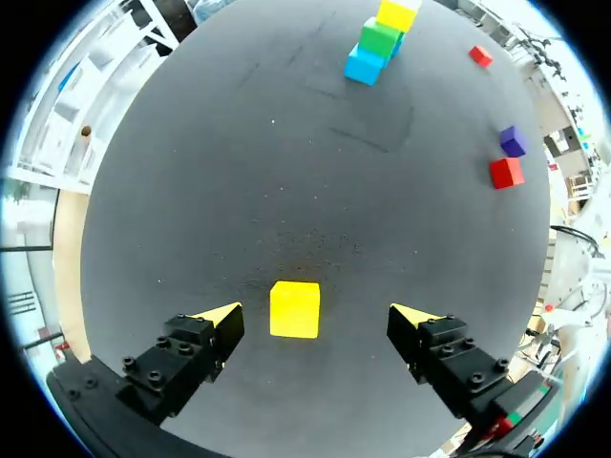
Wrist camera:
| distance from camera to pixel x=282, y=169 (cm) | 14.5 |
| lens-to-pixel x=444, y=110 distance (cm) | 15.2 |
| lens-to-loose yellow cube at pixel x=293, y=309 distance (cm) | 11.2 |
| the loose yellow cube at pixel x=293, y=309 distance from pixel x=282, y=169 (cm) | 10.0 |
